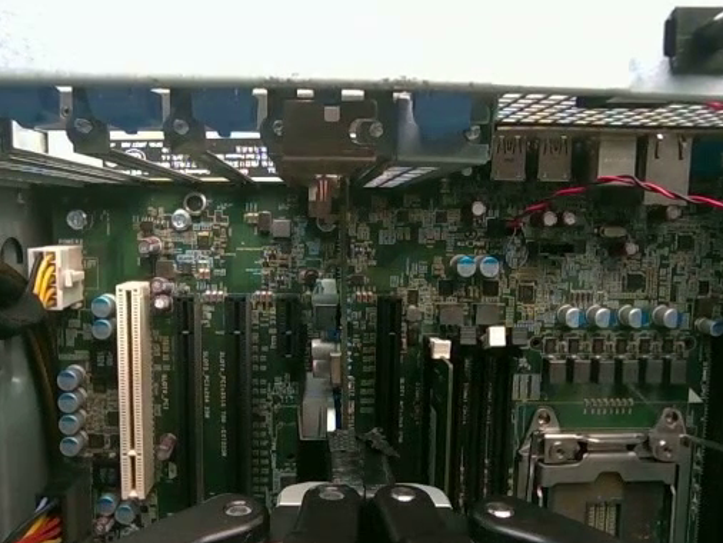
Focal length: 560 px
viewer distance to the spot at pixel (372, 125): 11.8cm
the spot at pixel (366, 200) depth estimate: 22.9cm
the spot at pixel (240, 459) depth beyond the spot at pixel (10, 79): 16.0cm
